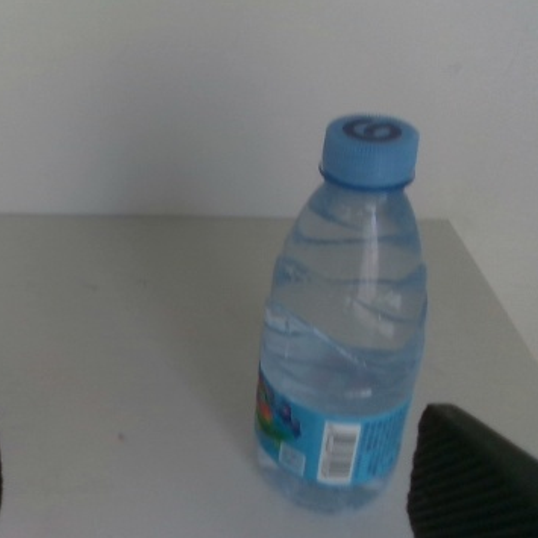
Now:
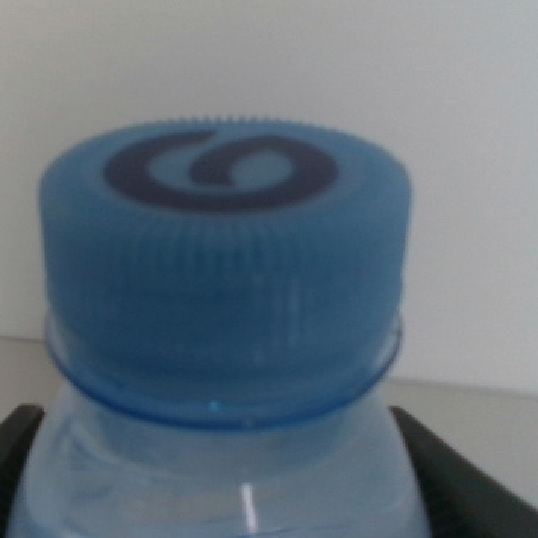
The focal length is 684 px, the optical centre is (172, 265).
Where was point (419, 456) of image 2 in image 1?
on the gripper
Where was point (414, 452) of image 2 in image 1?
on the gripper
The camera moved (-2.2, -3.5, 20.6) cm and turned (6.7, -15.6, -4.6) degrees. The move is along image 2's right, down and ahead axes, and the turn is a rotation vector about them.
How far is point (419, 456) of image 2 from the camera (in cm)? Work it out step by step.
Match in image 1: it moves with the camera, so can't triangulate
Estimated depth ≈ 9.5 cm
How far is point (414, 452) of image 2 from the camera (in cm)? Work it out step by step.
Match in image 1: it moves with the camera, so can't triangulate
Estimated depth ≈ 9.6 cm
